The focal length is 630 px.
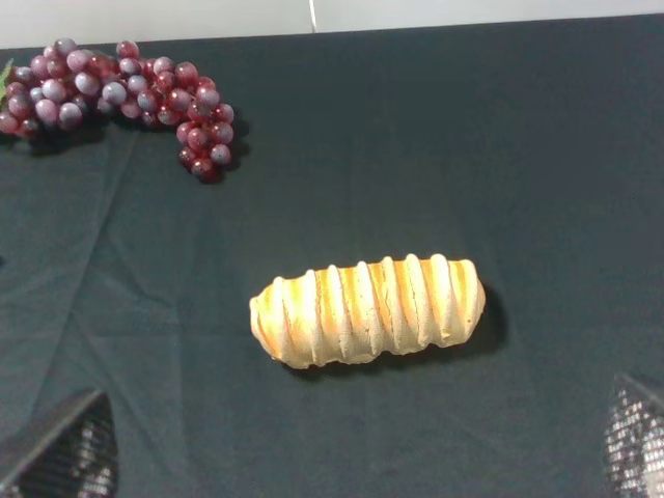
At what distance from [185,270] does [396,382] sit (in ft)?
0.59

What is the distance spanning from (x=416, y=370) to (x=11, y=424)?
0.839 ft

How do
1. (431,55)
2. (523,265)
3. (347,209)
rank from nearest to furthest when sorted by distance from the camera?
(523,265)
(347,209)
(431,55)

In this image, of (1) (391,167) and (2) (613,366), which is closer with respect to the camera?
(2) (613,366)

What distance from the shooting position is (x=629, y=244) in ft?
1.51

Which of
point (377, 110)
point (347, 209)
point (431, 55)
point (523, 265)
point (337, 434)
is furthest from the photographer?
point (431, 55)

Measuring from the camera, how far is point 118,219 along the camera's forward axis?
0.51m

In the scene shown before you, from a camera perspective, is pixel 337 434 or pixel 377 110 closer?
pixel 337 434

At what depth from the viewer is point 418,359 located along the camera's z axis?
412 millimetres

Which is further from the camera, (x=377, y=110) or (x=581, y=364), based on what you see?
(x=377, y=110)

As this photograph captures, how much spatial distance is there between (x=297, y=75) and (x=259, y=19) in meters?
0.09

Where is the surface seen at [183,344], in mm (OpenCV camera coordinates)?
(-102, 64, 430)

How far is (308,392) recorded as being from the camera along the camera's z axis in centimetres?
40.2

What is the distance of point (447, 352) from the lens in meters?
0.41

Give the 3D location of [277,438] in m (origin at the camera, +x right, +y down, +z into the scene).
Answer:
(-0.034, 0.114, 0.384)

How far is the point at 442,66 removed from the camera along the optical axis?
611 mm

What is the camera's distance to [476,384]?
398 mm

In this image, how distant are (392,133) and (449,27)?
175mm

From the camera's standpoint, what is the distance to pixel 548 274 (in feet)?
1.47

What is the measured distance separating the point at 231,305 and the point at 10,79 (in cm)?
31.2

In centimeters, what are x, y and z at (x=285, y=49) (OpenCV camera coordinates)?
(-4.9, -20.5, 64.7)

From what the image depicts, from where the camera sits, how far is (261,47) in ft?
2.14

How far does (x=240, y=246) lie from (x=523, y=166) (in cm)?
23.7
